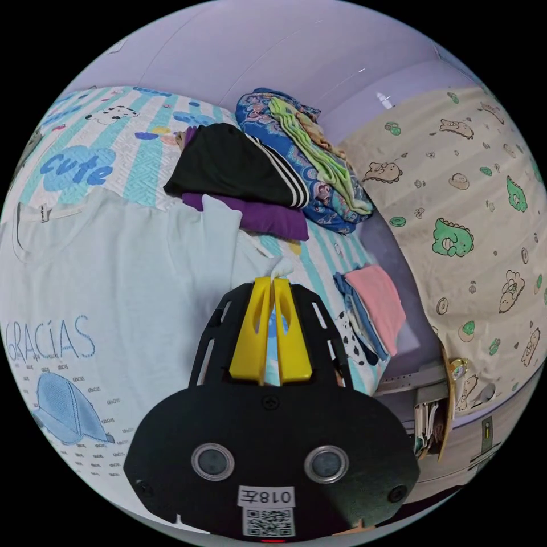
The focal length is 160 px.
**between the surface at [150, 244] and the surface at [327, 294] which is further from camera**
Probably the surface at [327, 294].

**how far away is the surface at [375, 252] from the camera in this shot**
Looks like 37.1 inches.

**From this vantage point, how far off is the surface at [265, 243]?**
Estimated at 16.7 inches.

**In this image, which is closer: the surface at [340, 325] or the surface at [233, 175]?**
The surface at [233, 175], I think.

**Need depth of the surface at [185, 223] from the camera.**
About 10.3 inches from the camera.

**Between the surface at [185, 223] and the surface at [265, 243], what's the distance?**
About 8.5 inches.

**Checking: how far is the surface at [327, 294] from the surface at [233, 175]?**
I get 18.2 inches.

